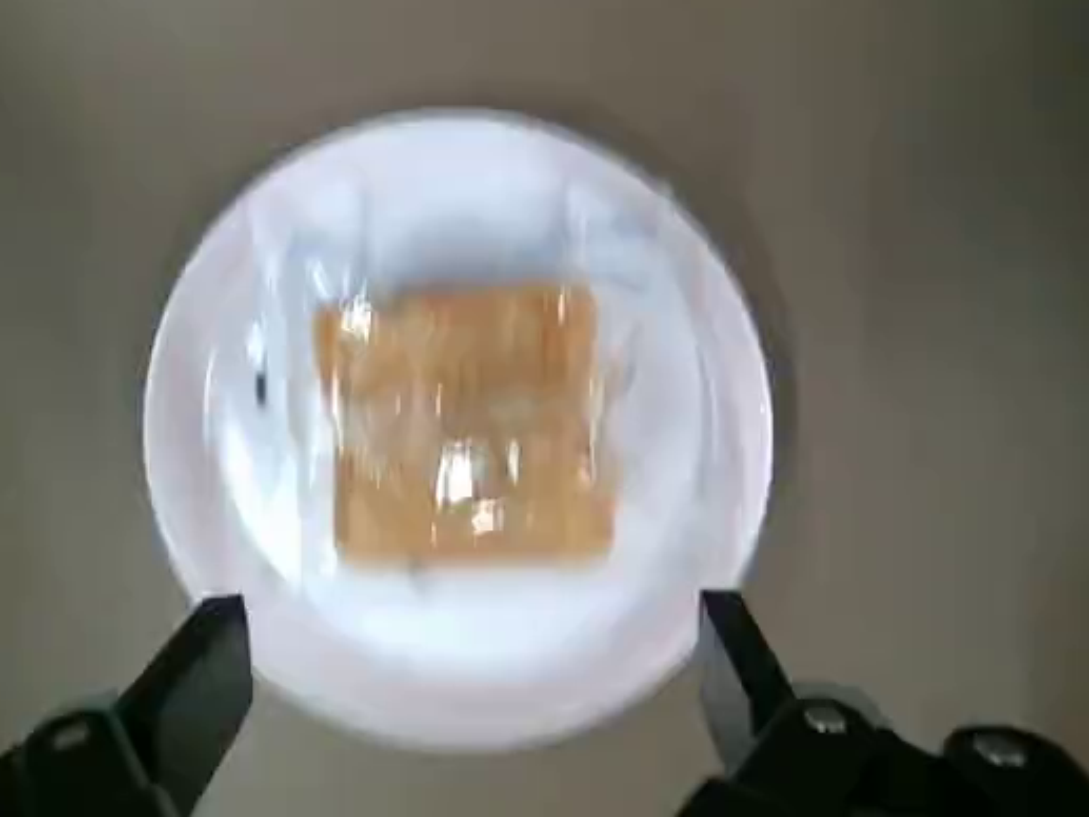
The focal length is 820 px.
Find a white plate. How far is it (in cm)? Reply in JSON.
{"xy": [460, 645], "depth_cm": 25.6}
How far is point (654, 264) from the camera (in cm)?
23.8
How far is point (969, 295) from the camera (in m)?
0.242
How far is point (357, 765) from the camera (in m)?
0.265
